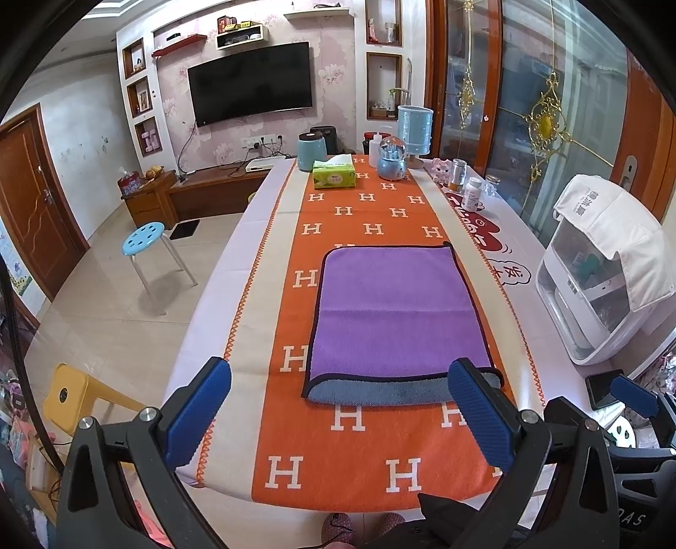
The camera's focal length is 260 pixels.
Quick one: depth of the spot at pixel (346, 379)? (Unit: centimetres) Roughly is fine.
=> About 34 centimetres from the camera.
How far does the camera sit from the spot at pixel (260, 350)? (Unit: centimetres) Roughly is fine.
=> It's roughly 39 centimetres from the lens.
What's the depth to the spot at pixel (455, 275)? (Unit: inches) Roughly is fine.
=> Close to 20 inches.
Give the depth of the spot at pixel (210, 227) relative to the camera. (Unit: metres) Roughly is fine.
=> I'd say 2.06 metres.
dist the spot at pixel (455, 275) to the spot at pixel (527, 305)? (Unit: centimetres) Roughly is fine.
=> Around 18 centimetres, point to point.
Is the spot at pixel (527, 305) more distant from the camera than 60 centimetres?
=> no
